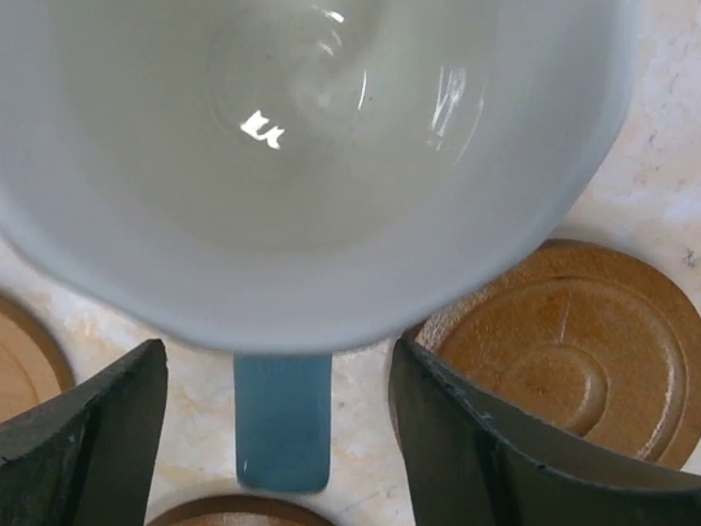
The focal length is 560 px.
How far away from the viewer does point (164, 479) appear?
20.4cm

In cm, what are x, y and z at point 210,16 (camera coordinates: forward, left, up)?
(16.0, 4.1, 7.2)

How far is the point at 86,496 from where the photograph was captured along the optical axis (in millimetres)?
83

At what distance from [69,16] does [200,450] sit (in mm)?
165

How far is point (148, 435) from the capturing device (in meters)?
0.12

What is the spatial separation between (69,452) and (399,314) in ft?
0.17

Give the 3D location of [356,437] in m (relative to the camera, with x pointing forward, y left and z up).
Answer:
(0.206, -0.002, -0.064)

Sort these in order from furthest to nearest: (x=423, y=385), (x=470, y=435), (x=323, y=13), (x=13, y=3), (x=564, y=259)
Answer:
(x=564, y=259)
(x=323, y=13)
(x=423, y=385)
(x=470, y=435)
(x=13, y=3)

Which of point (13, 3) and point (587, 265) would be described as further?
point (587, 265)

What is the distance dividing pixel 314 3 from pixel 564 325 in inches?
5.15

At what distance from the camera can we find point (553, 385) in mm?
203

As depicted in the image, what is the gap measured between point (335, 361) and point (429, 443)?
89 millimetres

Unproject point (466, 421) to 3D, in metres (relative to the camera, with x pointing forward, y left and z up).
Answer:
(0.091, -0.018, -0.025)

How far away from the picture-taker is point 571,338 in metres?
0.20

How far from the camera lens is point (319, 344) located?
7.0 centimetres

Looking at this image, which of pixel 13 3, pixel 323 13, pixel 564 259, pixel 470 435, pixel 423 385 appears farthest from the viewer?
pixel 564 259

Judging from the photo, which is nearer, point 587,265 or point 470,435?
point 470,435

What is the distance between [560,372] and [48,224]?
180 millimetres

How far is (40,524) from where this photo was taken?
0.220 ft

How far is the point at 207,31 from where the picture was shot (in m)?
0.16

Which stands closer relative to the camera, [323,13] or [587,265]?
[323,13]

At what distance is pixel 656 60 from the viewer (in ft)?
0.61
